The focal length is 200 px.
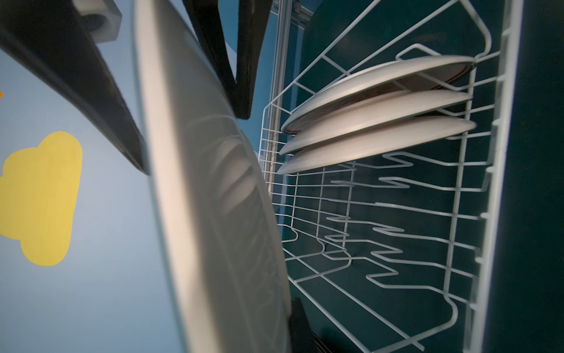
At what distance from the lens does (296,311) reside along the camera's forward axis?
83mm

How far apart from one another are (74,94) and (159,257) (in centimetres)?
48.6

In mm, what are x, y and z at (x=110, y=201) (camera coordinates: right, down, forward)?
(-365, 8, 431)

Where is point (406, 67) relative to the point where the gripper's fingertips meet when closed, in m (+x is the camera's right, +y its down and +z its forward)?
(0.099, -0.143, 0.056)

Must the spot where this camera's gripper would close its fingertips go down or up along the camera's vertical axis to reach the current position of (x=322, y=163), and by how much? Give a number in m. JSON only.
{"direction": "up", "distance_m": 0.076}

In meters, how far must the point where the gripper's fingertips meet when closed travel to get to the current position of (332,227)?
0.305

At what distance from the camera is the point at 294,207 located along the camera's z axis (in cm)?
51.5

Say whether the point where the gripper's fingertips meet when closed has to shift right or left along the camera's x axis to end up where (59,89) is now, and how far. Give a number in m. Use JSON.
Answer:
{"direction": "left", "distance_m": 0.074}

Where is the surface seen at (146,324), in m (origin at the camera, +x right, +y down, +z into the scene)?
(-0.312, 0.280, 0.466)

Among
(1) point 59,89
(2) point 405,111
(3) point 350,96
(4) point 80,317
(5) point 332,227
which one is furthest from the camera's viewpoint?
(4) point 80,317

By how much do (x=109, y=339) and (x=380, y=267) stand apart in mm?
580

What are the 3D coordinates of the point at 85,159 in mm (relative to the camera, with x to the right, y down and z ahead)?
(-400, -74, 411)

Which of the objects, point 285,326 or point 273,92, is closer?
point 285,326

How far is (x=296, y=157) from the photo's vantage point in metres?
0.197

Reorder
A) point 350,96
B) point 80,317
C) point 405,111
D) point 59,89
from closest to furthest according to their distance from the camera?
point 59,89 < point 405,111 < point 350,96 < point 80,317

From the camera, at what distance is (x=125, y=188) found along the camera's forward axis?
44.0 centimetres

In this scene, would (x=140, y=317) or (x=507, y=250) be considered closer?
(x=507, y=250)

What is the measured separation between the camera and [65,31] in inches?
2.51

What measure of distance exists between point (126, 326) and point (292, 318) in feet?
1.833

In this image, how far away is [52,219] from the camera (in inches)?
15.44

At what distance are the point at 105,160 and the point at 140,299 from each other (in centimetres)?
30.3

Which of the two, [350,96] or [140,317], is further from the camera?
[140,317]

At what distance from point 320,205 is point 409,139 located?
0.289m

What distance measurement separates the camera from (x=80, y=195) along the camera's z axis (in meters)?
0.410

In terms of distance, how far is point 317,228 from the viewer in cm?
42.1

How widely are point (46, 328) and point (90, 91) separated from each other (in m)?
0.581

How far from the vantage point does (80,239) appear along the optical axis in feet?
1.348
